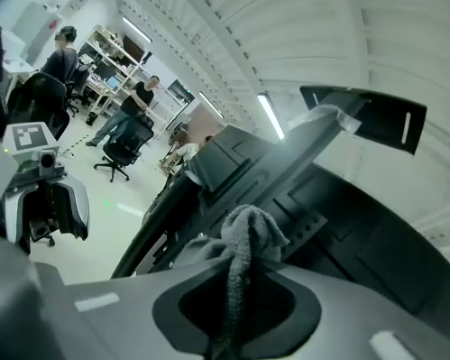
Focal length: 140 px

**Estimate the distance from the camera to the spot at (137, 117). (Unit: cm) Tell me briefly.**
Maybe 224.4 cm.

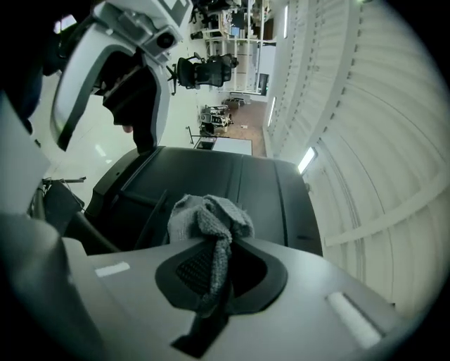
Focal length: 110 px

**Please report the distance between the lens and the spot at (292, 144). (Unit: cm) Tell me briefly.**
Close to 260.8 cm.

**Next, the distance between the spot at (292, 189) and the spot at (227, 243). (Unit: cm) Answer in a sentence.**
It's about 28.1 cm.

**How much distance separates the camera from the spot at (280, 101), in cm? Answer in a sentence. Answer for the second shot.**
I'd estimate 339.2 cm.

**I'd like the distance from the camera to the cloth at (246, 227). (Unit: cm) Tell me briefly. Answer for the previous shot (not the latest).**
Approximately 9.2 cm.

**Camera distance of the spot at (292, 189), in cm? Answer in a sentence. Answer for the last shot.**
It's about 28.3 cm away.

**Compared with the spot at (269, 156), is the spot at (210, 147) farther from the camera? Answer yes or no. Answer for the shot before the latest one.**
yes

